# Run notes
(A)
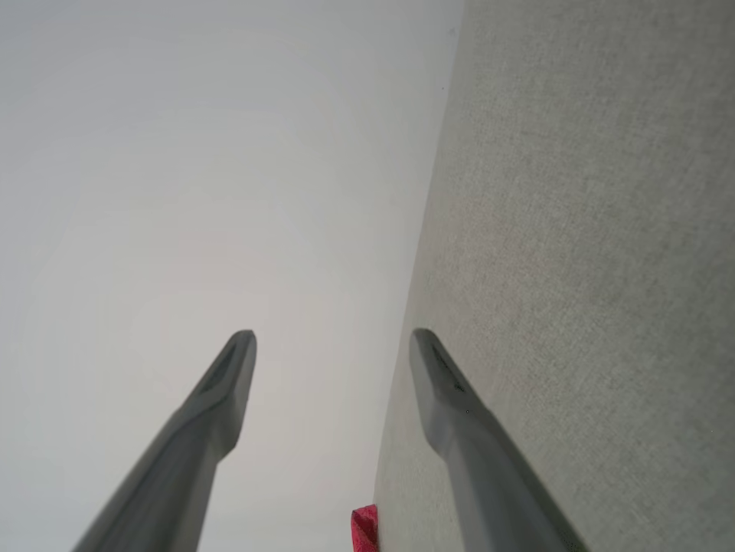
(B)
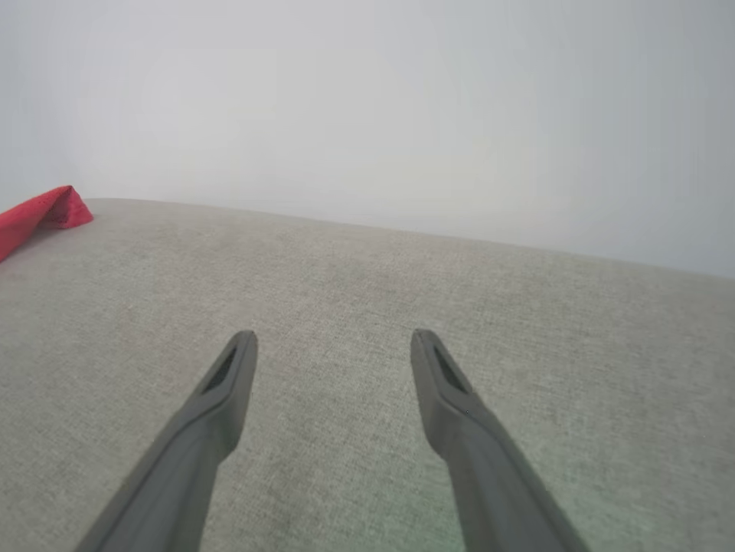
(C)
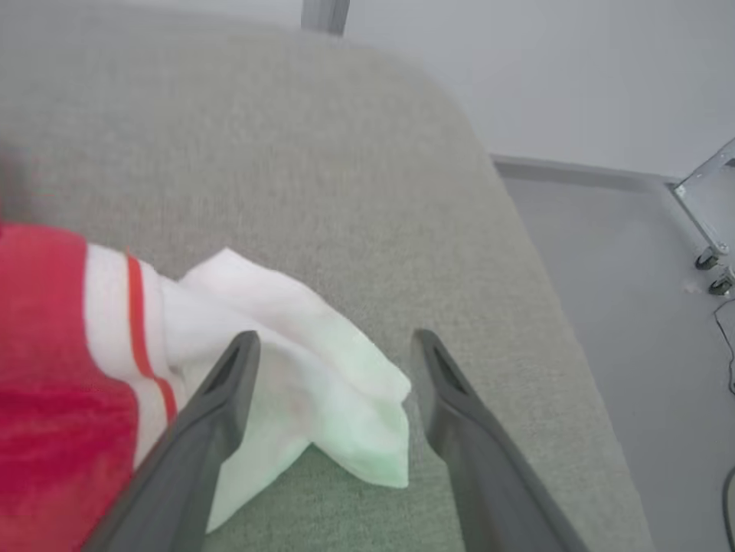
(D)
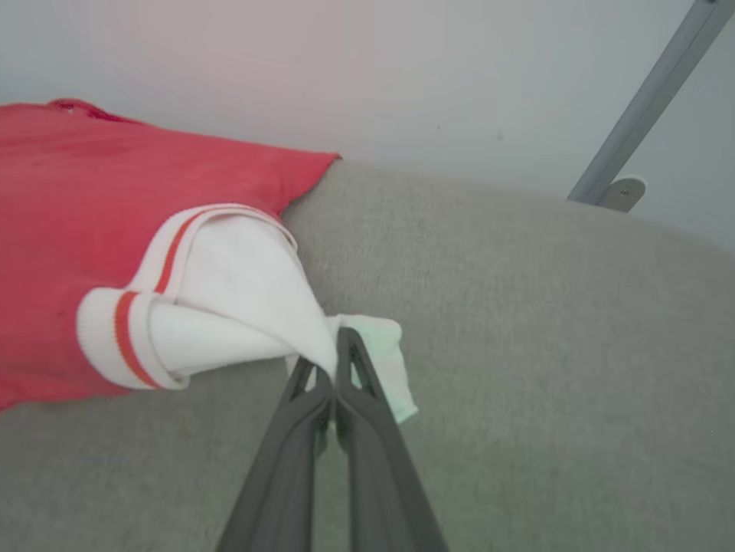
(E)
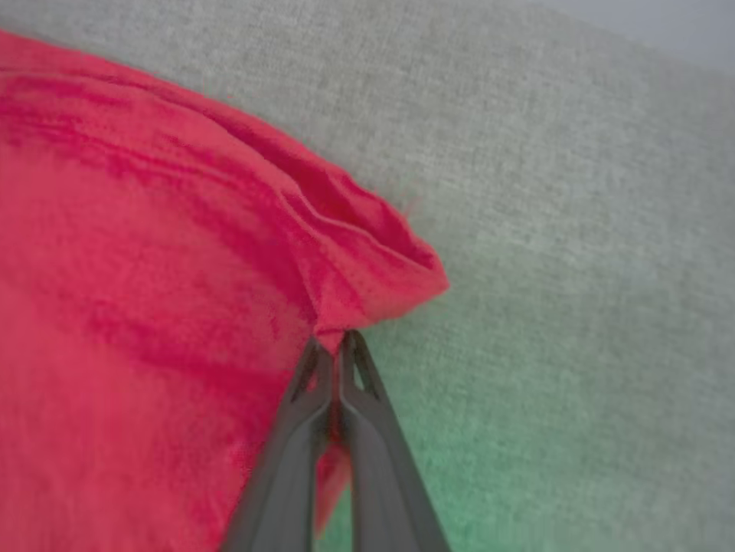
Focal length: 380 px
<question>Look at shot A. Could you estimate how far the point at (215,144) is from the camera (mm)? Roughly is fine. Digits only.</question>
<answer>489</answer>
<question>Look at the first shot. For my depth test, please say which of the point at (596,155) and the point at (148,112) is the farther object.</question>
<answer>point at (148,112)</answer>
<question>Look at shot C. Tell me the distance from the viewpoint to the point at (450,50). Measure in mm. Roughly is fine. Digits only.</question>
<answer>581</answer>
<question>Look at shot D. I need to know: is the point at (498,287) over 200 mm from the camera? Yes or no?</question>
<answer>yes</answer>
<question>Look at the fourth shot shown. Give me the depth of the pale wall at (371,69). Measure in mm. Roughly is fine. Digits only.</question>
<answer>365</answer>
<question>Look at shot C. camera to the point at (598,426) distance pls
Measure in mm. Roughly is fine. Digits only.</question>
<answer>205</answer>
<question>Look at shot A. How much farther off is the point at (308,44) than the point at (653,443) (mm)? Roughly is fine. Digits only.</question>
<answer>303</answer>
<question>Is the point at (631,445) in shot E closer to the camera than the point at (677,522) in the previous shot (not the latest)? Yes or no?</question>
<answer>yes</answer>
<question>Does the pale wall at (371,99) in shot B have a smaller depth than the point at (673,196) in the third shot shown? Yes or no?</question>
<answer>yes</answer>
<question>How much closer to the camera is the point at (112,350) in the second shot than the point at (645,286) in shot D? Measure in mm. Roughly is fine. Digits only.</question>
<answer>74</answer>
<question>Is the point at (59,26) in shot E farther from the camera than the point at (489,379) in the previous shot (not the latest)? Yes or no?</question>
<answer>no</answer>
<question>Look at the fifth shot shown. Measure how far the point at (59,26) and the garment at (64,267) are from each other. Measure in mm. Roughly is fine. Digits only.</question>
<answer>92</answer>
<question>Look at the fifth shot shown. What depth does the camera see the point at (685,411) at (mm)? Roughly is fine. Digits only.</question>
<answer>141</answer>
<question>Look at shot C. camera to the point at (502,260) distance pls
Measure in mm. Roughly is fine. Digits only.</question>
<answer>241</answer>
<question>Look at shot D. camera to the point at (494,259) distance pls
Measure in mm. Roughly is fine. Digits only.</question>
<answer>274</answer>
